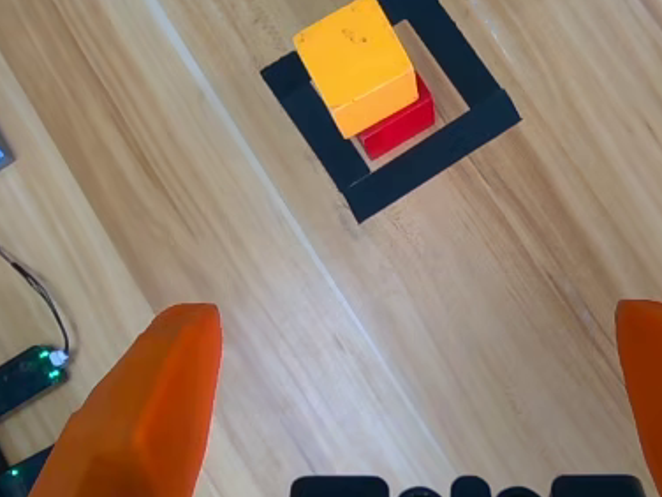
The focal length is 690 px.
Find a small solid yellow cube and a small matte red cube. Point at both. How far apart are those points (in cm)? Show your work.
Small solid yellow cube: at (351, 51), depth ~ 29.2 cm
Small matte red cube: at (414, 118), depth ~ 34.2 cm
Offset in the image plane ~ 3.3 cm
Depth offset = 34.2 - 29.2 = 5.0 cm
Total distance = sqrt(offset in the image plane**2 + depth offset**2) = sqrt(3.3**2 + 5.0**2) = 6.0 cm
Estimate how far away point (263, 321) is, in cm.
36.7
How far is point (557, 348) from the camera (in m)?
0.354
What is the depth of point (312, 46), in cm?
29.4
